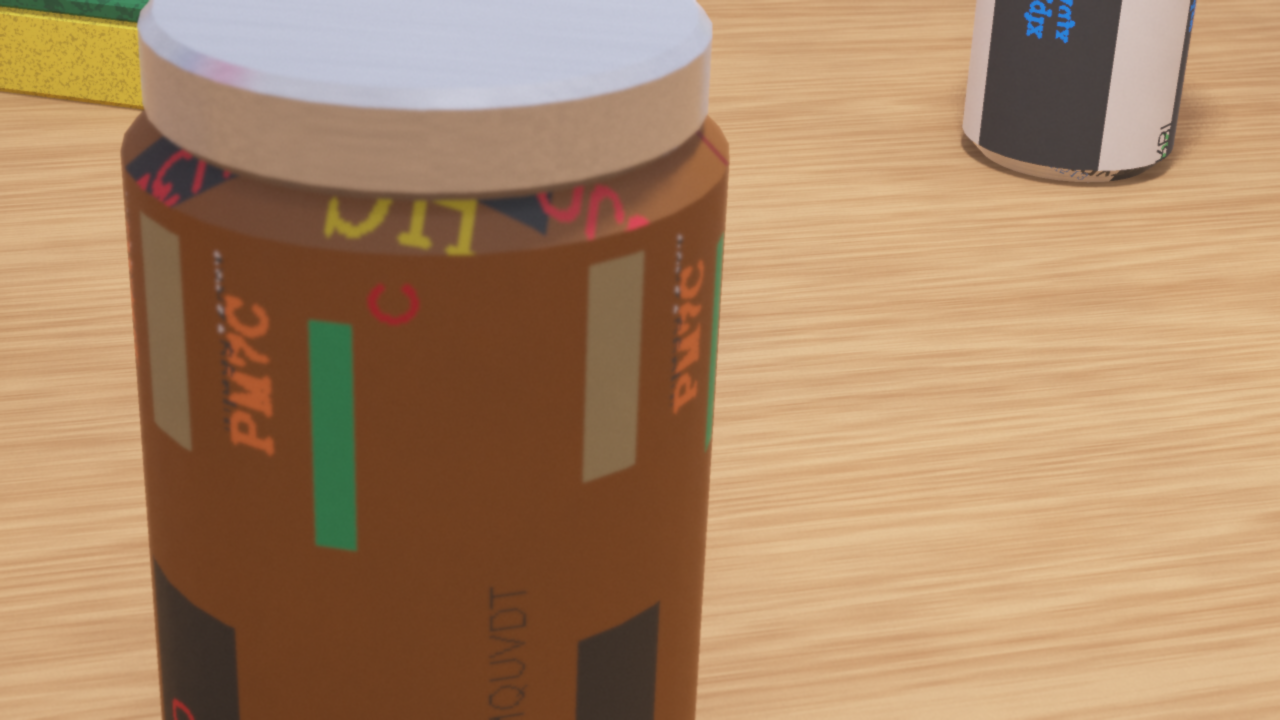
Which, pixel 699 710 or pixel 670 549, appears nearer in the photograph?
pixel 670 549

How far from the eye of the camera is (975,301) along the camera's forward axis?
0.553 metres

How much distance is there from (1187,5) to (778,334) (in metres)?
0.188

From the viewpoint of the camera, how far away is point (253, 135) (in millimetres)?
261

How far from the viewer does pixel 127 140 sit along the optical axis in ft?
0.952

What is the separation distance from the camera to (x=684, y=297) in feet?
0.935

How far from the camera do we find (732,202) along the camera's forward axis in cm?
61.2

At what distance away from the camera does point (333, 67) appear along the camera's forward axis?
0.860ft

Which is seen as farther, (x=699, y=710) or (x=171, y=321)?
(x=699, y=710)

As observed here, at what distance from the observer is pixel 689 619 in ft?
1.038

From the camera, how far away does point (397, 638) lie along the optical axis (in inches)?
11.19

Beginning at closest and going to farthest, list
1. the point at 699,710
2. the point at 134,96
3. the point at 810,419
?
the point at 699,710 < the point at 810,419 < the point at 134,96

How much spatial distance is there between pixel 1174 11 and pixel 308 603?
16.33 inches

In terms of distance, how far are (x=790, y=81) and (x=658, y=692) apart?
43.6cm

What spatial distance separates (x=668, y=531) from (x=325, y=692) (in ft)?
0.176

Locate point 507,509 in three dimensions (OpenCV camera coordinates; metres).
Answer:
(-0.018, 0.020, 0.278)

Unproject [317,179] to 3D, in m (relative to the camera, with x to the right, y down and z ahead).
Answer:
(-0.041, -0.023, 0.260)
